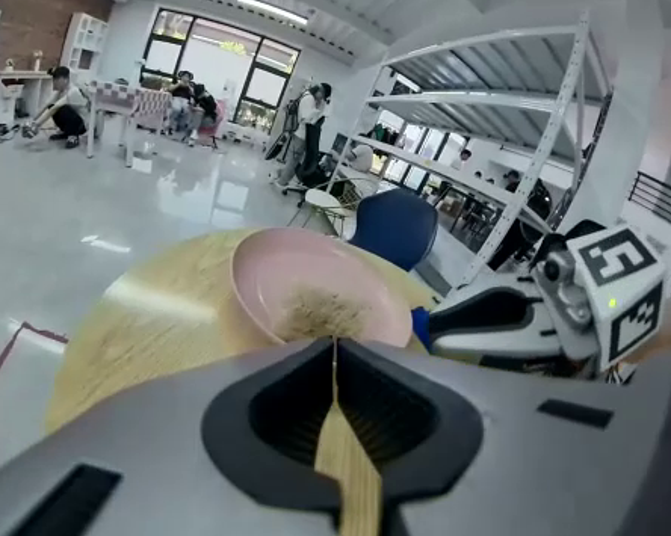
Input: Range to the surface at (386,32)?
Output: Somewhere near 246.3 cm.
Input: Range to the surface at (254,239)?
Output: Somewhere near 34.1 cm.
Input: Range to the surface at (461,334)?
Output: Somewhere near 17.2 cm.
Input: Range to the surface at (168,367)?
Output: Somewhere near 16.7 cm.
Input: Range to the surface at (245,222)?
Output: Somewhere near 199.7 cm.
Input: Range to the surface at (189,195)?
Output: Somewhere near 193.4 cm.
